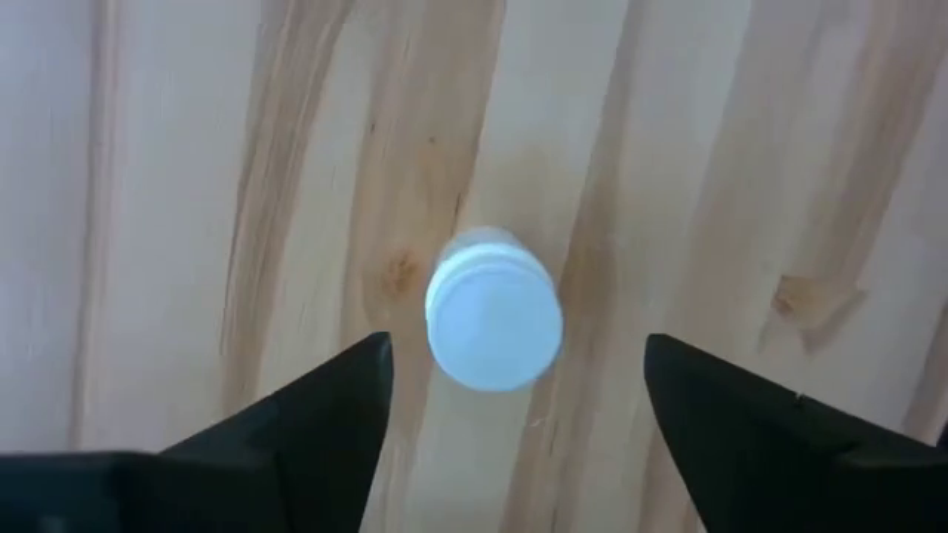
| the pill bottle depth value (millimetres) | 117 |
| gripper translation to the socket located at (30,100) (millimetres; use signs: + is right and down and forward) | no socket in this image |
